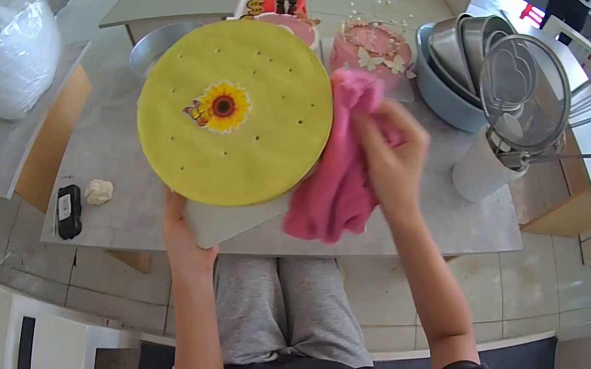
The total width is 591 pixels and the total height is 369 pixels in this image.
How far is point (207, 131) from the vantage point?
0.857ft

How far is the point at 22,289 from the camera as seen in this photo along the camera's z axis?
0.777 m

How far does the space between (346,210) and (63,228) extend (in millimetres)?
498

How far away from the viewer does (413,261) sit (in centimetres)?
30.7

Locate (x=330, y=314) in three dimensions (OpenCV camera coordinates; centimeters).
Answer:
(6.2, 21.8, 48.9)

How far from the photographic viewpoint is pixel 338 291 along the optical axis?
50.8 cm

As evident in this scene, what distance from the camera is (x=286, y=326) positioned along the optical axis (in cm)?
52.5

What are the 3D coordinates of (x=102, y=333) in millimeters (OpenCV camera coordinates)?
(-315, 239, 392)

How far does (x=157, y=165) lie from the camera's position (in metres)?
0.260

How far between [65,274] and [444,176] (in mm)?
1195

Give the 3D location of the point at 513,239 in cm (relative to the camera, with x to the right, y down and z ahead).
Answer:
(47.8, 10.6, 54.8)

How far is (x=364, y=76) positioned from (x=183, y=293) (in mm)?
294

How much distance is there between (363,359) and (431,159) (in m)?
0.417

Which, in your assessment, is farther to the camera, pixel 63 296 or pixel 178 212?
pixel 63 296

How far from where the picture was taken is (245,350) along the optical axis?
44.1 cm

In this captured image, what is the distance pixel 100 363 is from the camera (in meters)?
0.686

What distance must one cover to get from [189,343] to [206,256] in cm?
10.8

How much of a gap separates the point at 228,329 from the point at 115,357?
598 mm

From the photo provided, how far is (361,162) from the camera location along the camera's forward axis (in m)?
0.280
